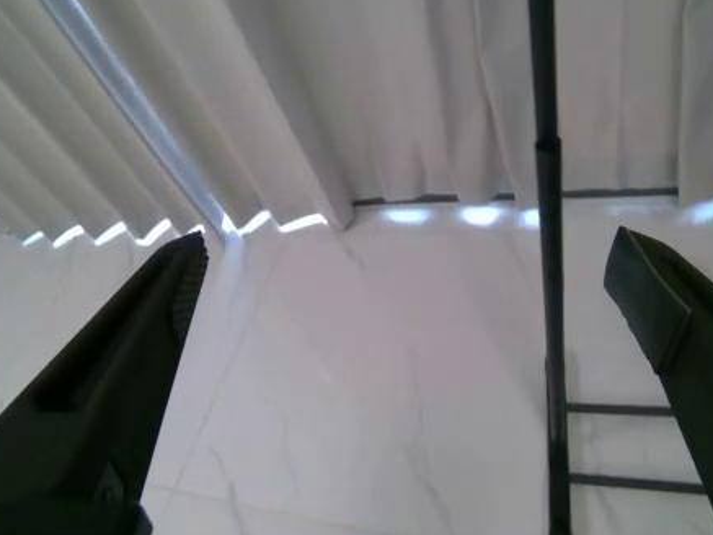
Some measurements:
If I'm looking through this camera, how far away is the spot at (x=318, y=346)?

Estimated at 1.34 meters.

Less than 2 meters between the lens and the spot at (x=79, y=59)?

yes

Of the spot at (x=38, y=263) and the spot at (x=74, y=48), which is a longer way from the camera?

It would be the spot at (x=38, y=263).

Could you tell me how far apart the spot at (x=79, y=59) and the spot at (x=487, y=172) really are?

About 1.07 meters.

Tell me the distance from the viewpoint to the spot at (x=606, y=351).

Estimated at 1.12 meters.

